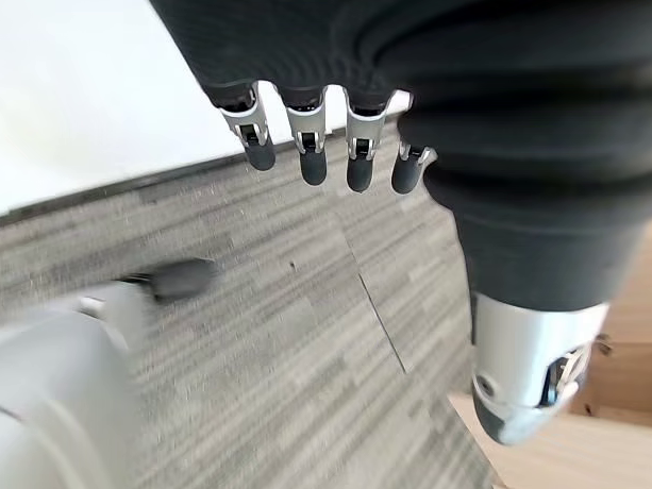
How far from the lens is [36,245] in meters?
0.50

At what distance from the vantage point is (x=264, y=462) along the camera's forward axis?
585 millimetres

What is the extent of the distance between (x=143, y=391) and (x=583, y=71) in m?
0.62

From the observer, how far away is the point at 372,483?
705 mm

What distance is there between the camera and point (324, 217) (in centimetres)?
79.1

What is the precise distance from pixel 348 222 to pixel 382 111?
2.262ft

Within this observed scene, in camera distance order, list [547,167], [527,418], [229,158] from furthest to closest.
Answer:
[229,158], [527,418], [547,167]

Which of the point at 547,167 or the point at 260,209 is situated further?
the point at 260,209

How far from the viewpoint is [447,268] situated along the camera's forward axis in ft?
3.38

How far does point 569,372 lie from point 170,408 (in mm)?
600

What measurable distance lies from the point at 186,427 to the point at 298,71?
610mm

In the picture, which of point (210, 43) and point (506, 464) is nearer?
point (210, 43)

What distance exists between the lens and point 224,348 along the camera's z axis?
0.60 metres

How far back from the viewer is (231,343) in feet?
1.98

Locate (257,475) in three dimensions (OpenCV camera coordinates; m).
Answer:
(-0.121, 0.412, 0.574)

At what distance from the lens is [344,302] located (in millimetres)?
768

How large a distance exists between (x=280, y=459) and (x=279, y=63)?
0.69m

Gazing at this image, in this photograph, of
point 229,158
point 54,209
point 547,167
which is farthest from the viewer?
point 229,158

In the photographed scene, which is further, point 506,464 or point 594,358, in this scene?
point 594,358

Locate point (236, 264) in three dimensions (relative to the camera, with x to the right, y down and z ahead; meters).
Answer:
(-0.172, 0.038, 0.644)

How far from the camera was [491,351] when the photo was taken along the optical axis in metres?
0.07

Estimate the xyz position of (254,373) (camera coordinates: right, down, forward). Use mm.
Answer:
(-134, 243, 615)

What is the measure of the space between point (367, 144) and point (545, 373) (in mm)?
124
